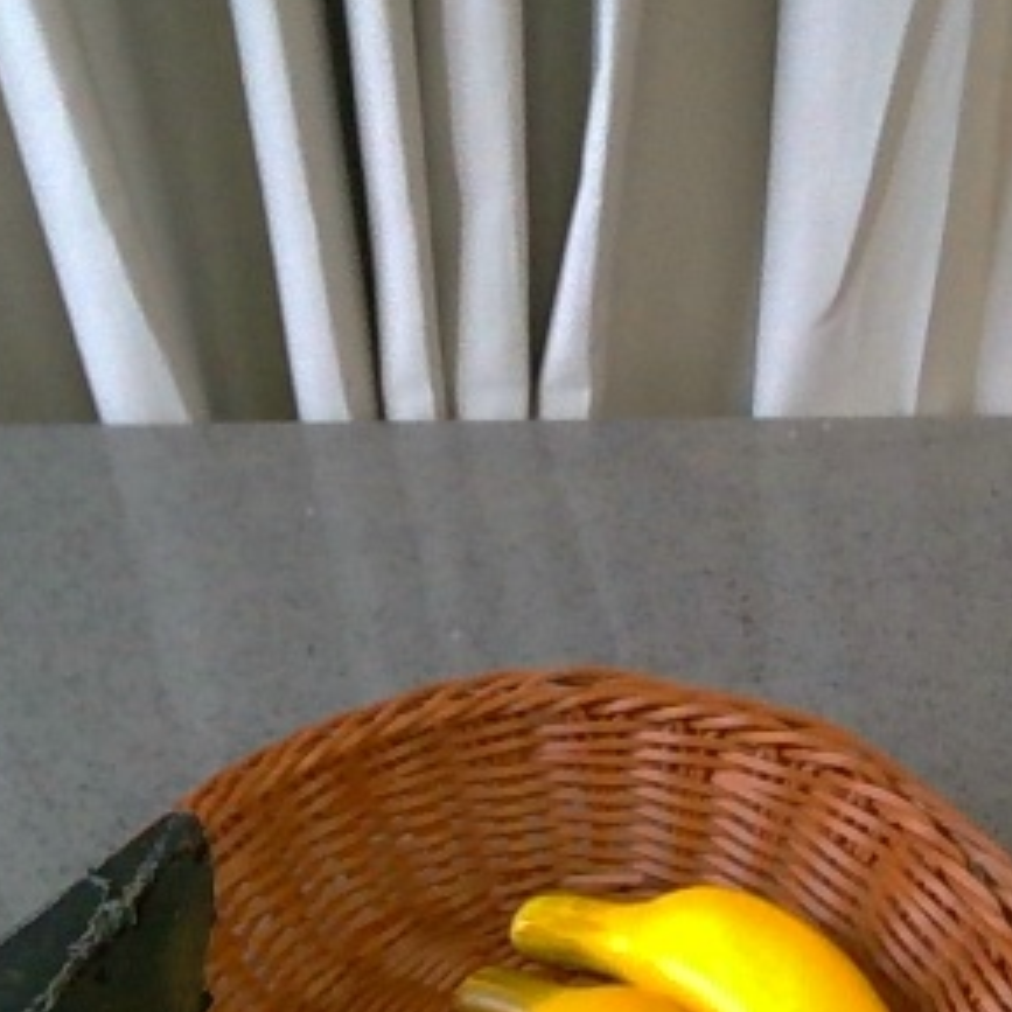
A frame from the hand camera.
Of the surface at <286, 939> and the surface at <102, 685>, the surface at <102, 685> is lower.
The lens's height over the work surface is 30.7 cm.
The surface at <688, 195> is 10.2 cm above the work surface.
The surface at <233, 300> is 4.8 cm above the work surface.
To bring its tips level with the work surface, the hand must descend 23.2 cm.
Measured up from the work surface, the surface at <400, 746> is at 6.2 cm.
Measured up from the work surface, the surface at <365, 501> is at 0.0 cm.
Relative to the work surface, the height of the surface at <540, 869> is 2.3 cm.
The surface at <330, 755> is 6.4 cm above the work surface.
